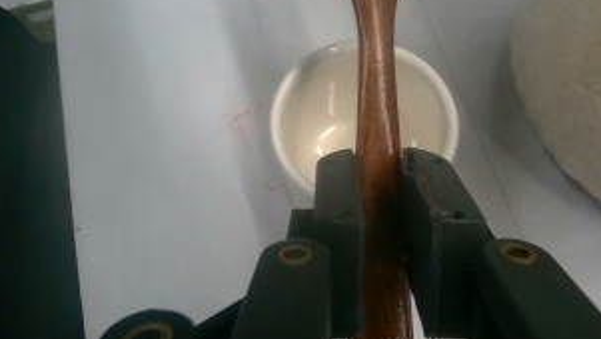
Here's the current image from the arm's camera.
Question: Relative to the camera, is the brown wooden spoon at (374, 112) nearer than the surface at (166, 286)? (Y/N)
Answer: Y.

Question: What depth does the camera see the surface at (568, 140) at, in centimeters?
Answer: 16.8 centimeters.

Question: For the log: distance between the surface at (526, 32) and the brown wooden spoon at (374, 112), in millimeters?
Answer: 128 millimeters.

